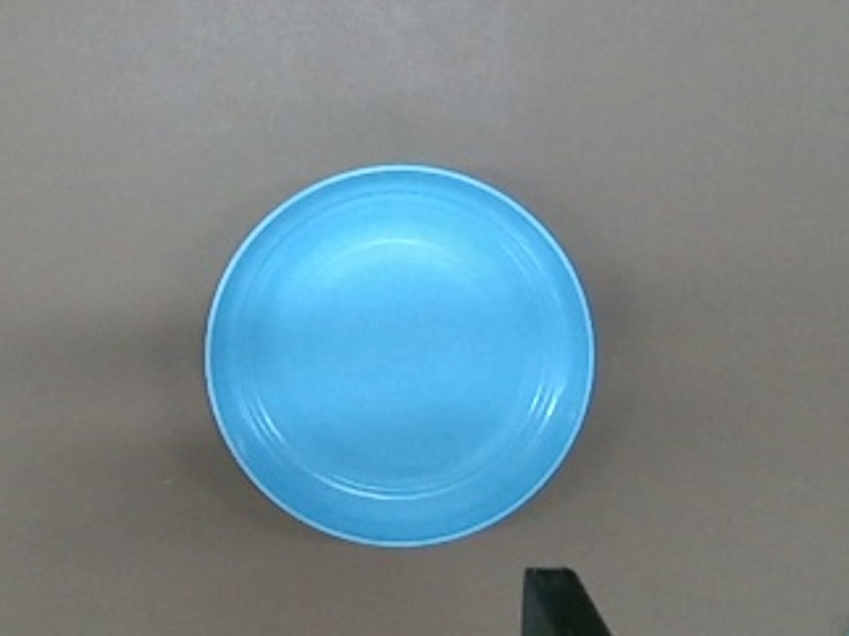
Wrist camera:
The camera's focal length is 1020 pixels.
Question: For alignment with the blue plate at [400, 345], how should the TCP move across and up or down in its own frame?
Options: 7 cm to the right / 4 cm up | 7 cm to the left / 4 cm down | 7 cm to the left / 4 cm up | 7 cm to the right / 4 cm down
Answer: 7 cm to the right / 4 cm down

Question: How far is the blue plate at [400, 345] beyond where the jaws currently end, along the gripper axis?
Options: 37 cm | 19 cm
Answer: 37 cm

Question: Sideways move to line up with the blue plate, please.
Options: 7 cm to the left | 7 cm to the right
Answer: 7 cm to the right

